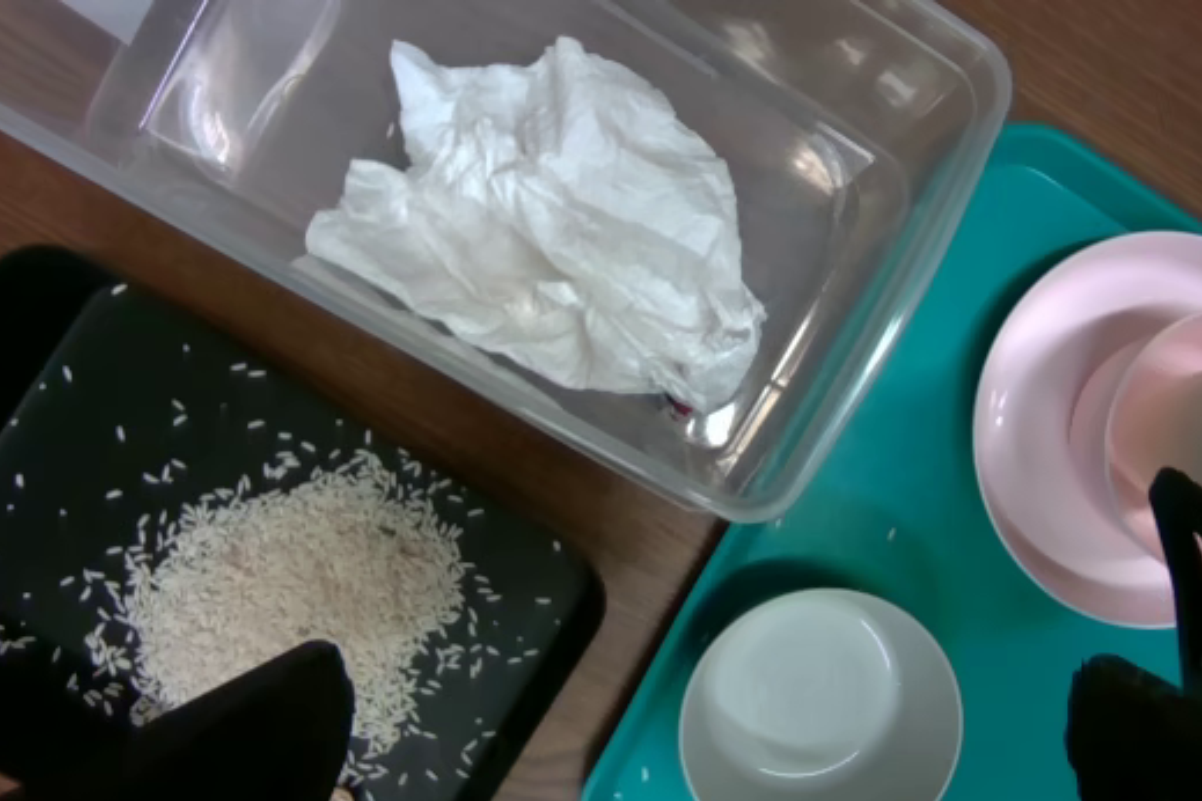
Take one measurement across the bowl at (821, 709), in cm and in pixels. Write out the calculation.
Real size ≈ 12.6 cm
Edges: (682, 711), (959, 711)
Size in pixels = 959 − 682 = 277 px
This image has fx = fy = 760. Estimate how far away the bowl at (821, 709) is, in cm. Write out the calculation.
Distance from the camera = focal length × real size ÷ size in pixels = 760 × 12.6 ÷ 277 = 34.6 cm
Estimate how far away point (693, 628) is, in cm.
35.3
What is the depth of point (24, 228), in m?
0.32
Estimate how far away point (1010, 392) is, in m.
0.36
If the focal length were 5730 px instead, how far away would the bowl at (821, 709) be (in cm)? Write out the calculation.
Distance from the camera = focal length × real size ÷ size in pixels = 5730 × 12.6 ÷ 277 = 260.6 cm
